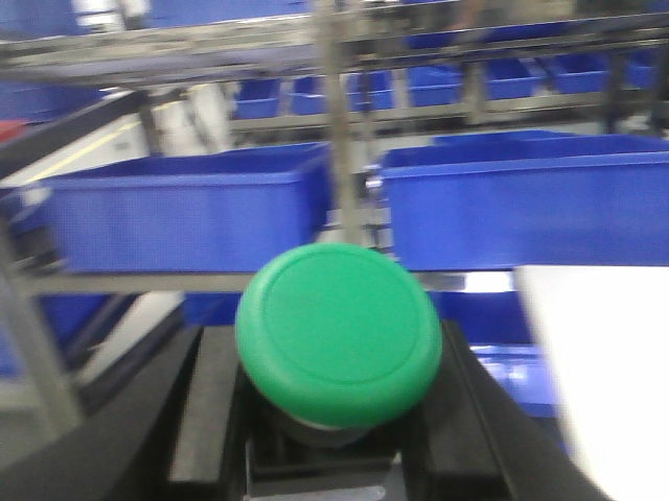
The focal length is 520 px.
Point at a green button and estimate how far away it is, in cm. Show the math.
Position in the image: (337, 332)
Opposite edges: (258, 389), (418, 283)
Size in pixels = sqrt((418 - 258)^2 + (389 - 283)^2) = 192 px
True size: about 3.4 cm
Distance = focal length * true size / size in pixels = 520 * 3.4 / 192 = 9.2 cm
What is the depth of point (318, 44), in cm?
72.7
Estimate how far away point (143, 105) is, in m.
1.529
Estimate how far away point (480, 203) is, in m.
0.790
